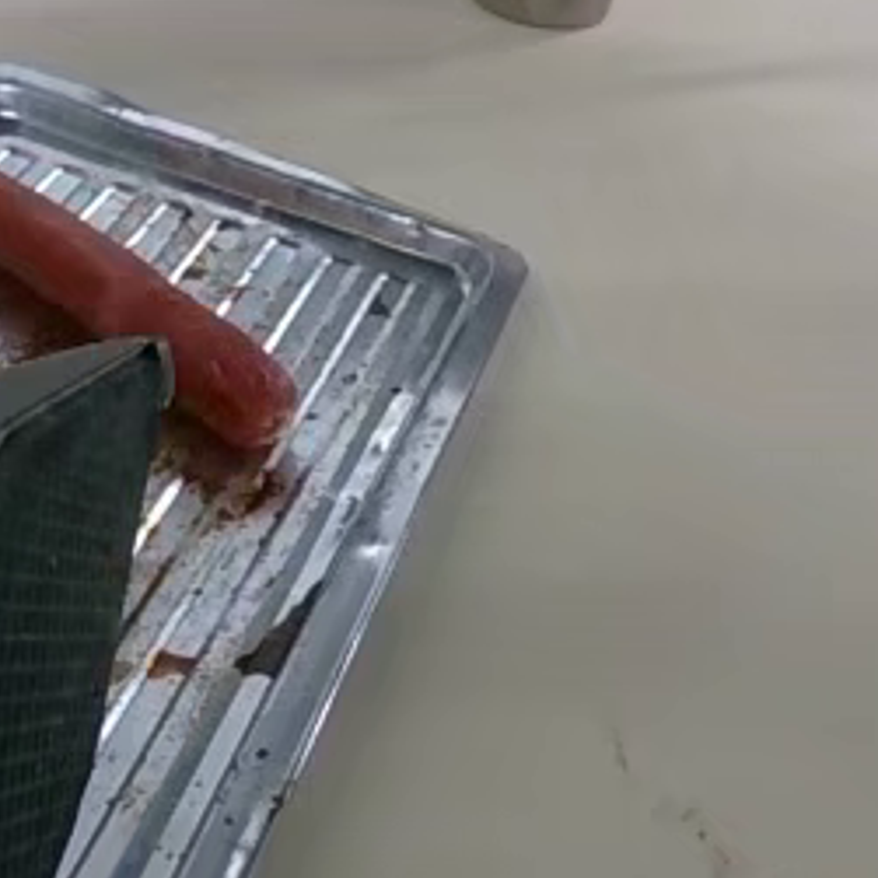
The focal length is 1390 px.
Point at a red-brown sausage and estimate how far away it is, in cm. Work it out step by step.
Location: (22, 232)
Edge pixels: (82, 325), (134, 255)
Span in pixels = √((134 - 82)² + (325 - 255)²) = 87 px
Real span ≈ 1.7 cm
Distance = focal length · real span / span in pixels = 1390 · 1.7 / 87 = 27.2 cm
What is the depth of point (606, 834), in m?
0.196
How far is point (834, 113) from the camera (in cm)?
41.3
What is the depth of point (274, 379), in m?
0.248
